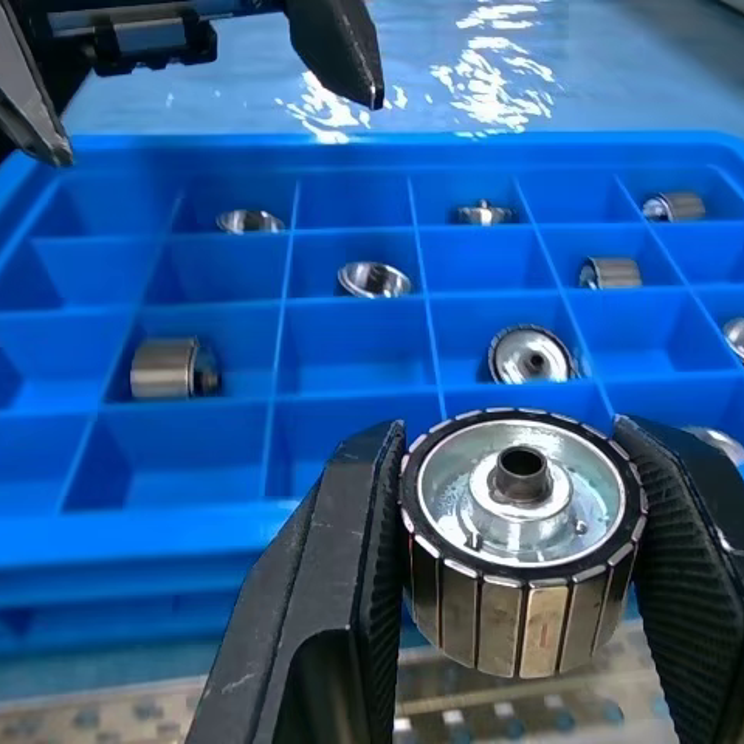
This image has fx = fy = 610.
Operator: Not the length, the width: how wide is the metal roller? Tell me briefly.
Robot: Roughly 28 millimetres.
